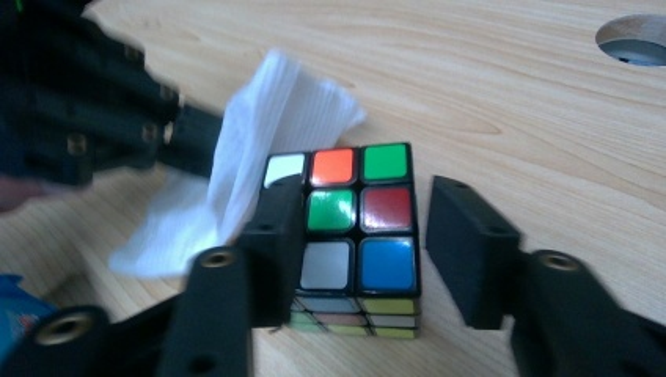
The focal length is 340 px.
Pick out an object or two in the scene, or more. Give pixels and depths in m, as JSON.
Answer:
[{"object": "cube", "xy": [357, 228], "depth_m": 0.091}]

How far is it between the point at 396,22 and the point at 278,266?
24.9 cm

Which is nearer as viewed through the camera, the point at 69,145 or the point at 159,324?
the point at 159,324

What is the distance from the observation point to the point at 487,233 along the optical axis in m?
0.070

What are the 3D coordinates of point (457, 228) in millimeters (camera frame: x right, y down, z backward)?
(29, 9, -79)

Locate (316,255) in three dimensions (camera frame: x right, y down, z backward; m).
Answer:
(-0.004, 0.018, -0.090)

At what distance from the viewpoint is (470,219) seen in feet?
0.245

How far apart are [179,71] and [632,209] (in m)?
0.321

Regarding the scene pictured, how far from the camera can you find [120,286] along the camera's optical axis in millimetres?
183

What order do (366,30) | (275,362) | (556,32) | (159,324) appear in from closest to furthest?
(159,324) → (275,362) → (556,32) → (366,30)

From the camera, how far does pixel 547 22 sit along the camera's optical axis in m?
0.227

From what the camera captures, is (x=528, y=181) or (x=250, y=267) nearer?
(x=250, y=267)

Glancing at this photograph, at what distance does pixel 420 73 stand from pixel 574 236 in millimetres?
134

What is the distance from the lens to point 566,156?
16.8cm

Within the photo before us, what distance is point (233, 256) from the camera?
69 millimetres

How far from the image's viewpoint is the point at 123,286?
182 millimetres

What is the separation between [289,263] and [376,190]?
33 mm

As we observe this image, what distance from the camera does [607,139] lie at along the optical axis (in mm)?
169
